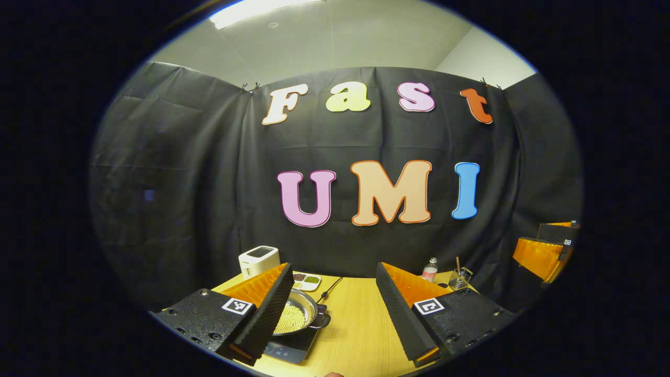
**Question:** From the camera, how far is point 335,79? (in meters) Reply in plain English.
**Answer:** From the lens, point 335,79 is about 0.744 meters away.

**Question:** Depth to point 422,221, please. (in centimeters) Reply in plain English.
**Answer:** The estimated depth of point 422,221 from the camera is 63.0 centimeters.

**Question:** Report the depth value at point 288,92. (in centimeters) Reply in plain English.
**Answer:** The distance from the camera to point 288,92 is 80.7 centimeters.

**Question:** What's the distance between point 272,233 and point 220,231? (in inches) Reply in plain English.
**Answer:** The estimated distance from point 220,231 to point 272,233 is 14.1 inches.

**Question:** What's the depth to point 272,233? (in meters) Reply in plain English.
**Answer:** Along the camera's viewing axis, point 272,233 is 0.787 meters out.

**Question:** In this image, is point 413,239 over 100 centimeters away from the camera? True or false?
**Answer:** False.

